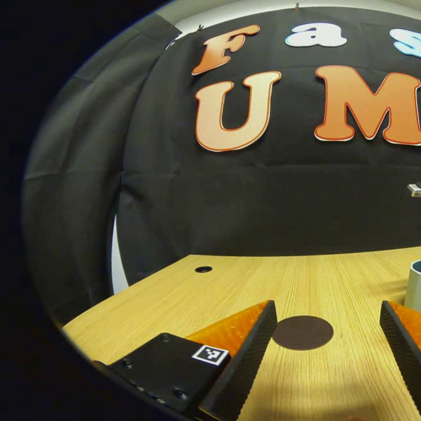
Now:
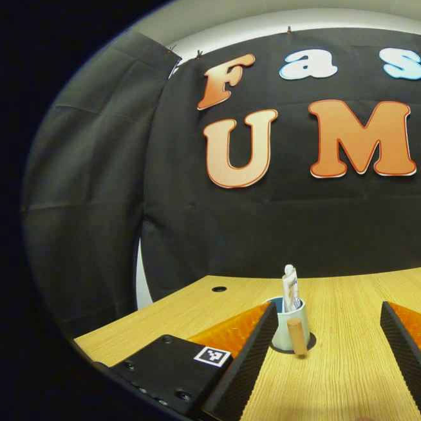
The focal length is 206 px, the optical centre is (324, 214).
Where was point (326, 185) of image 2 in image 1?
[330, 149]
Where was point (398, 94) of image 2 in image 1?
[408, 69]
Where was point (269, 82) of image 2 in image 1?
[273, 48]
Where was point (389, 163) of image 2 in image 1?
[398, 131]
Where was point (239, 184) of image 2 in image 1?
[231, 147]
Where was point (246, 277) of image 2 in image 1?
[234, 255]
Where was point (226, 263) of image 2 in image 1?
[212, 238]
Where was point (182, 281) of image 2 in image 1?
[161, 260]
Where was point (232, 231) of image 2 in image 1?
[219, 201]
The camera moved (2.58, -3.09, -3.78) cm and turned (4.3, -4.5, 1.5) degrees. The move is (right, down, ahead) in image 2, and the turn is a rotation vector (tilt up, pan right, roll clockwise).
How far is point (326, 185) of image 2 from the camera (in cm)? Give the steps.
In image 1: (330, 149)
Lens distortion: too large to triangulate
Depth by eye ≈ 32.4 cm
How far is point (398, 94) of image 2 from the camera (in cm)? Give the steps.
In image 1: (408, 69)
Lens distortion: too large to triangulate
Depth by eye ≈ 30.6 cm
